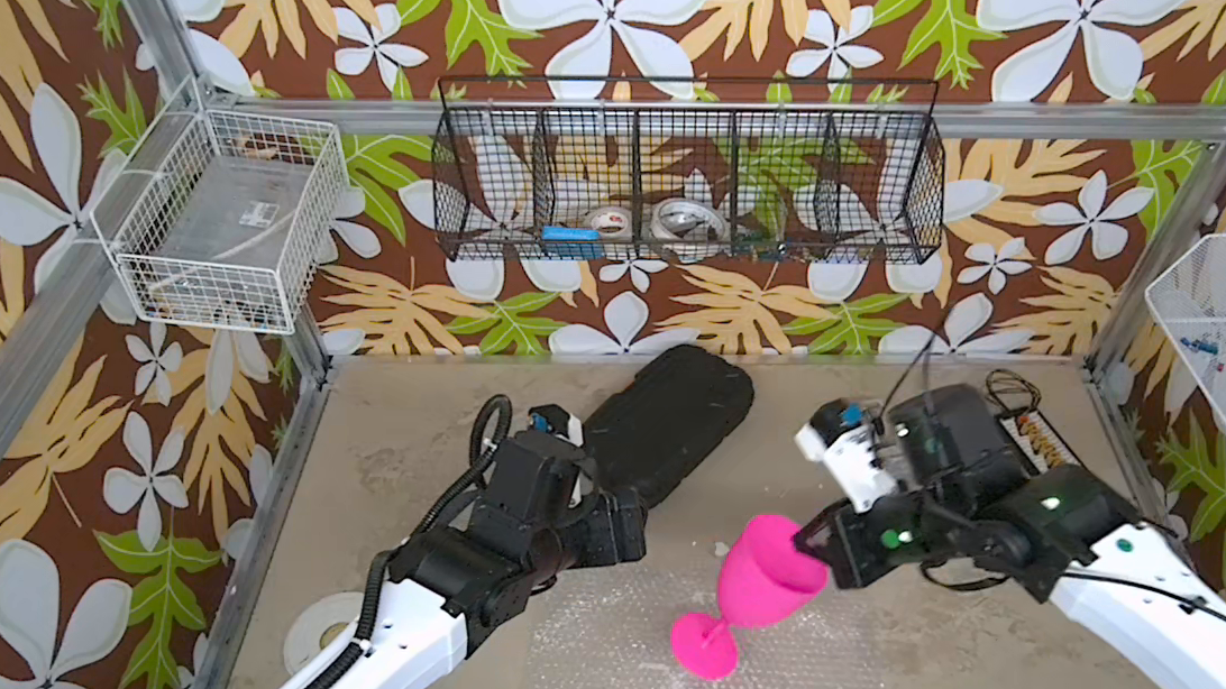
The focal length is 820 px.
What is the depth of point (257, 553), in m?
1.079
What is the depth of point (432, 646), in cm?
52.2
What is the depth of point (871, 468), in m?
0.669
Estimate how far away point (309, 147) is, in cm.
95.4
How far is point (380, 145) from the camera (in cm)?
99.4
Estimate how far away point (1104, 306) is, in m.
1.204
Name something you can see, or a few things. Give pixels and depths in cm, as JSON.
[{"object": "black wire basket", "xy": [696, 171], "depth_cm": 101.4}, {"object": "black hard plastic case", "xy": [680, 400], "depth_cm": 110.3}]
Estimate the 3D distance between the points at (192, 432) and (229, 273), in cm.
27.9
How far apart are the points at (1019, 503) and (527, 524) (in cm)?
33.9
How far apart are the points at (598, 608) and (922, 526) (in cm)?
46.5
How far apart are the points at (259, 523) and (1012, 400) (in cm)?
105.3
